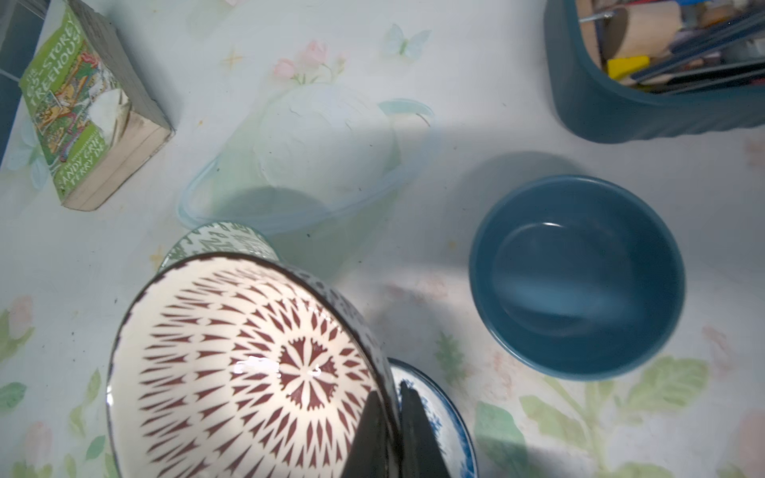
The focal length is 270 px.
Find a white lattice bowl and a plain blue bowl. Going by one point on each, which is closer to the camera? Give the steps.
White lattice bowl: pixel (251, 364), depth ≈ 13.4 cm
Plain blue bowl: pixel (577, 274), depth ≈ 19.8 cm
Comparison: 13.4 < 19.8
Answer: white lattice bowl
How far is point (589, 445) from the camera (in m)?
0.186
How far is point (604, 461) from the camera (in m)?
0.183
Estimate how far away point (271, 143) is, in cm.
28.0
